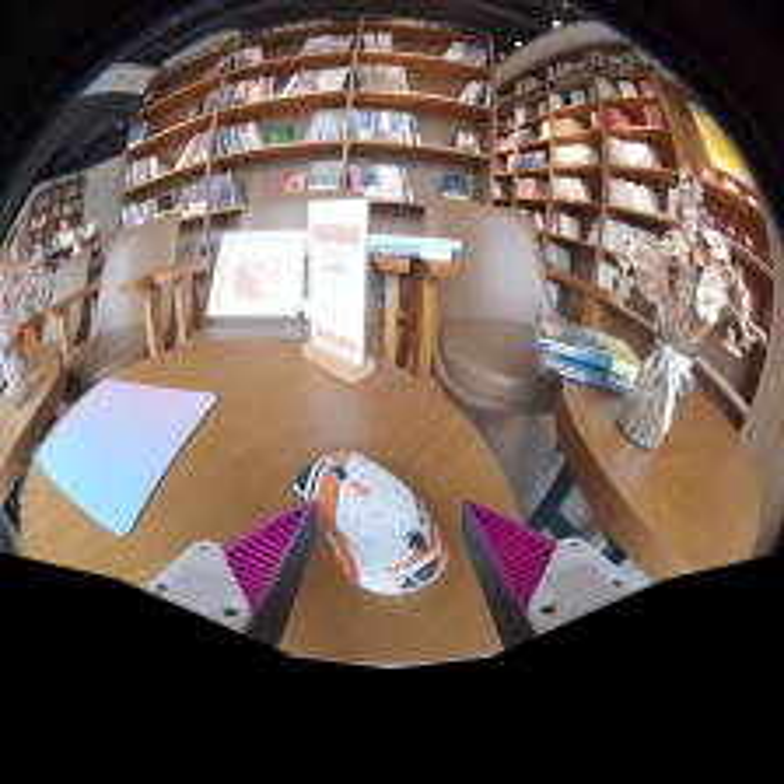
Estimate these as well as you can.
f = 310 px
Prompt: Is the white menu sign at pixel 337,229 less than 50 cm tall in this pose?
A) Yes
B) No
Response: A)

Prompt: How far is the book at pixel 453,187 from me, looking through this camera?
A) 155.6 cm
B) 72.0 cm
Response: A)

